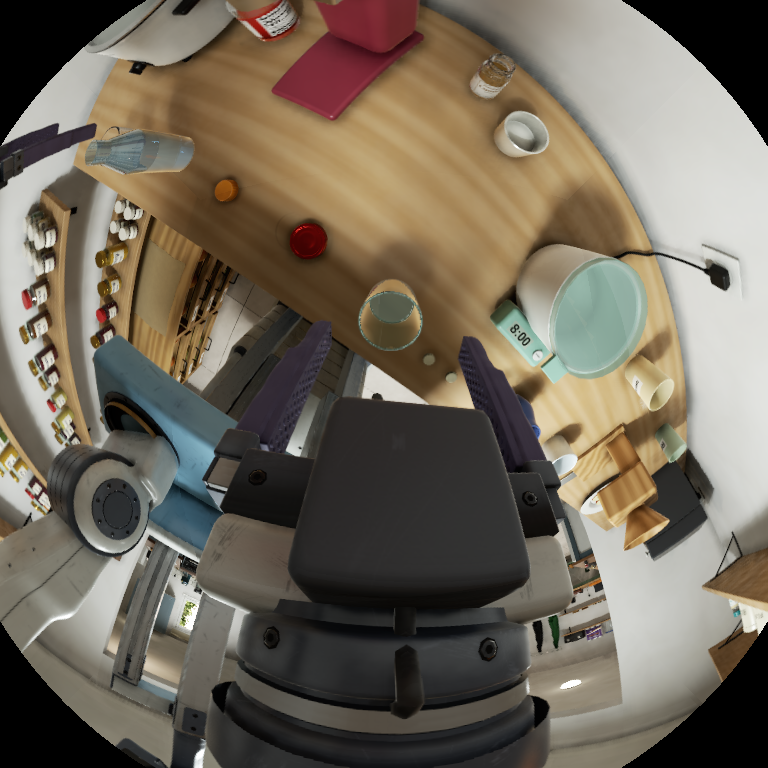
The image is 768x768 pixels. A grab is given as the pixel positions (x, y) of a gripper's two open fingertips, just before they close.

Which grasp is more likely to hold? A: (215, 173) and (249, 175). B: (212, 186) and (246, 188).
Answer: B

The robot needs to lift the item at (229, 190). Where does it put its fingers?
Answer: [[226, 207], [231, 173]]

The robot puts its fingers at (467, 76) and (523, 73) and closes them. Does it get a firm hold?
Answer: Yes

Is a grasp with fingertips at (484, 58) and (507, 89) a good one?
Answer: Yes

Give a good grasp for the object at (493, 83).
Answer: [[474, 61], [515, 86]]

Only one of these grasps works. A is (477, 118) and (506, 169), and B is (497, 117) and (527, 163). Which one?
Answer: B

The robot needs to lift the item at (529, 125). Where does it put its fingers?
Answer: [[494, 118], [529, 162]]

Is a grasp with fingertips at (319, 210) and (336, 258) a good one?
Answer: No

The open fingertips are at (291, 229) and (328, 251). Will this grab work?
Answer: Yes

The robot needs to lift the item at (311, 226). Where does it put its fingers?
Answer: [[302, 218], [316, 263]]

